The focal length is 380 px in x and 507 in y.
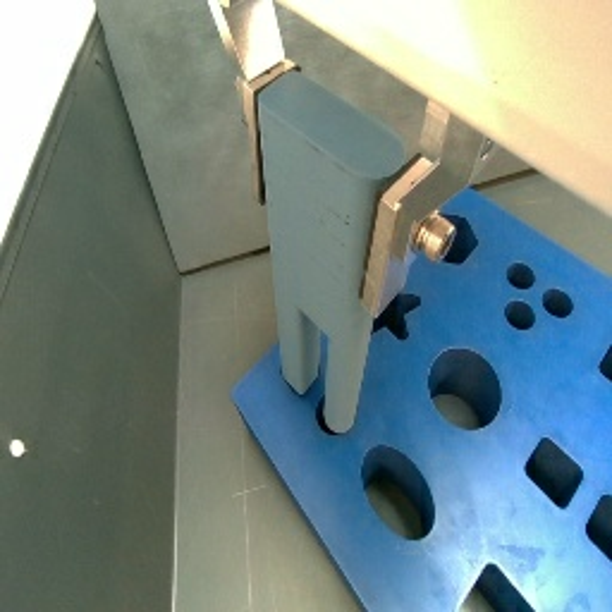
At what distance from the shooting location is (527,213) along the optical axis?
0.35m

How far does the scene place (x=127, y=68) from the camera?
1.151 ft

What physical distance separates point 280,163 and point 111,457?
193 mm

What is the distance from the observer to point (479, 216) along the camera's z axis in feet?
0.97

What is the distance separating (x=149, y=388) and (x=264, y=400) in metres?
0.10

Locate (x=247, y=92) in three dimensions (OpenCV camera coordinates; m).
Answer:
(-0.018, -0.057, 0.130)

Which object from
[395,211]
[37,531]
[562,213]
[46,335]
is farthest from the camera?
[562,213]

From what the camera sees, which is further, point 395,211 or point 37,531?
point 37,531

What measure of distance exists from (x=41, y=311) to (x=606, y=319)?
0.35 m

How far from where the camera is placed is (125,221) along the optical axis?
0.32 metres

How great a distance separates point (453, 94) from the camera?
0.07 meters

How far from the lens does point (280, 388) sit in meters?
0.25

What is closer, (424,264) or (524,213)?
(424,264)

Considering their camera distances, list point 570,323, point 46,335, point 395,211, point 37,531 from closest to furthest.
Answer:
point 395,211
point 37,531
point 46,335
point 570,323

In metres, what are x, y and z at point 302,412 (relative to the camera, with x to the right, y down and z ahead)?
(0.002, 0.050, 0.242)

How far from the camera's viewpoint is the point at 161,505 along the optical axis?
267 mm

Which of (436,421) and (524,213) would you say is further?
(524,213)

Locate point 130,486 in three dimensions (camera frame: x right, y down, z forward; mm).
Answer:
(-112, 89, 248)

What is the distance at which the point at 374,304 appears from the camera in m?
0.13

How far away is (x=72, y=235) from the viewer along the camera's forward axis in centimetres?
26.0

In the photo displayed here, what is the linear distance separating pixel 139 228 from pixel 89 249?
0.230 feet

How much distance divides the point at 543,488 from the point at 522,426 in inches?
1.61
